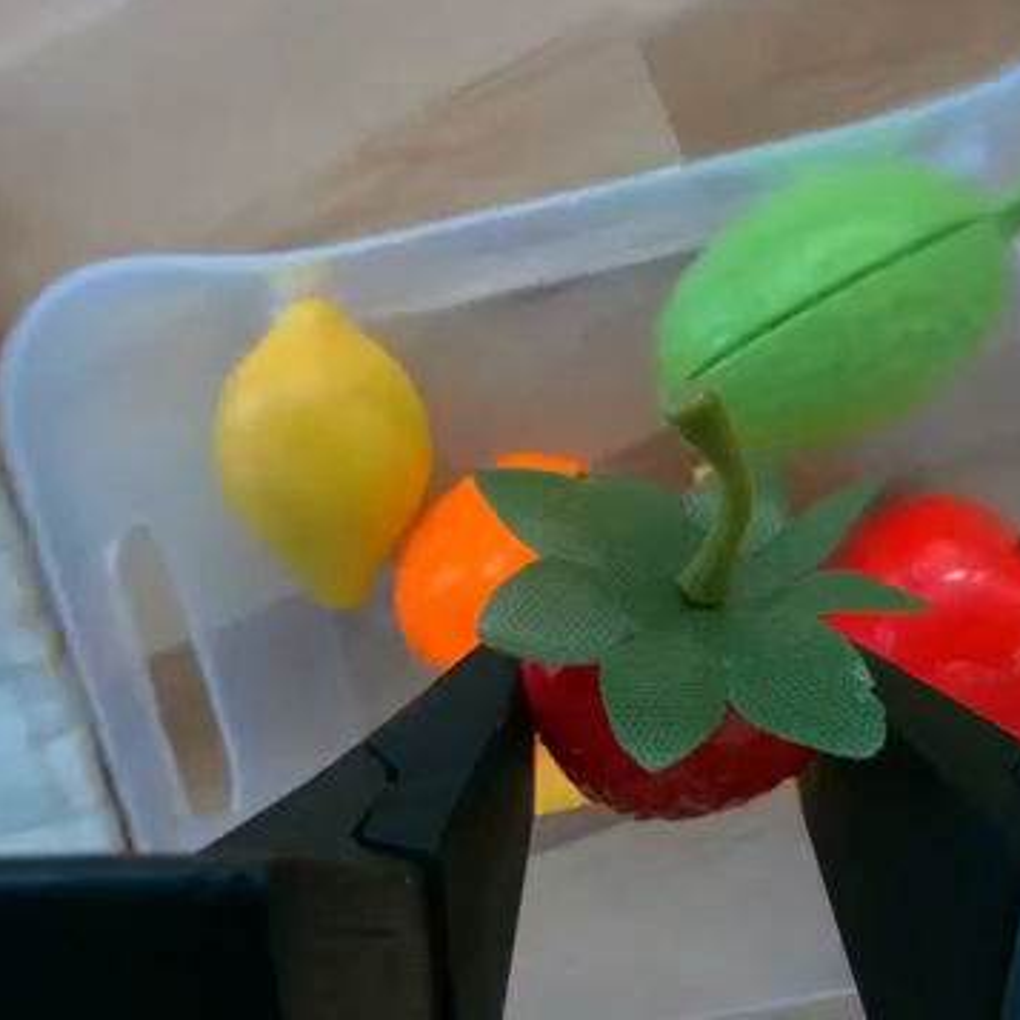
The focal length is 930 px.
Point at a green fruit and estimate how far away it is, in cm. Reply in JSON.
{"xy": [838, 304], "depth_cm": 16.8}
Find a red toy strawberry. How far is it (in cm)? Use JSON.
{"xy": [692, 672], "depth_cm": 8.0}
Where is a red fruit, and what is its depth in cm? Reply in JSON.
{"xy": [1004, 644], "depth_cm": 17.9}
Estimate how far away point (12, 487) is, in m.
0.213
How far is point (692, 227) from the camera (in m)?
0.210
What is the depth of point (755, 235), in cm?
18.1
